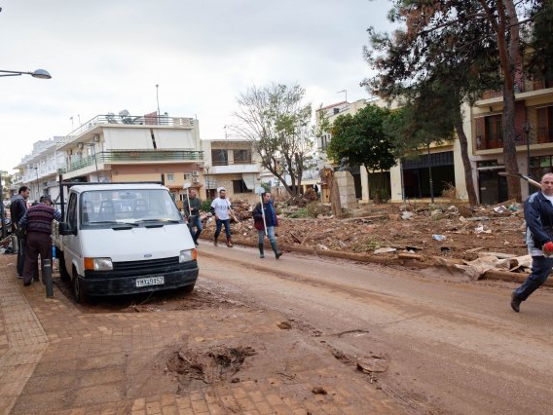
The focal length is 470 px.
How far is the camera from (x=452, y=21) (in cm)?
2058

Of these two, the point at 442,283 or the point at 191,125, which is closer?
the point at 442,283

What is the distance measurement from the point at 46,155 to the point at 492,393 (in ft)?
229

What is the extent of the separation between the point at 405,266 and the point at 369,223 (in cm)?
707

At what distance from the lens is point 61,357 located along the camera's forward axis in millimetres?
4693

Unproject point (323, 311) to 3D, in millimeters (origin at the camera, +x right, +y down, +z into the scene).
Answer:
(674, 1480, 6673)

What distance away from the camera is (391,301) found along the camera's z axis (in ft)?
23.4

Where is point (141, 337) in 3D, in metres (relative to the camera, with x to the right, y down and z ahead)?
(-1.53, 1.47, 5.31)

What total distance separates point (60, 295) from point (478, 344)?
6.64m

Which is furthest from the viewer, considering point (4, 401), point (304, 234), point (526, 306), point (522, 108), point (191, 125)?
point (191, 125)

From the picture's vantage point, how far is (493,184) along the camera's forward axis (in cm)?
3431

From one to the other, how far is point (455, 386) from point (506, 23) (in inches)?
819

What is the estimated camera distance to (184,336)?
209 inches

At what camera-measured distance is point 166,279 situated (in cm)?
727

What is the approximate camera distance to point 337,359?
462cm

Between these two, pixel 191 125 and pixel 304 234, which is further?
pixel 191 125

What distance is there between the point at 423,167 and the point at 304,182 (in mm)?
19205

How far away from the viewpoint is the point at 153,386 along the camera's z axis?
159 inches

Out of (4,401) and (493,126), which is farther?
(493,126)

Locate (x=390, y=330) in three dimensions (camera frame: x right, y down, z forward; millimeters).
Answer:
(1378, 1483, 5627)

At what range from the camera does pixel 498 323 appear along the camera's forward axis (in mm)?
5708

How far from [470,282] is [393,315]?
2.69 m

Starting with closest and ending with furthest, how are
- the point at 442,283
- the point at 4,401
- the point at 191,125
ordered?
the point at 4,401
the point at 442,283
the point at 191,125
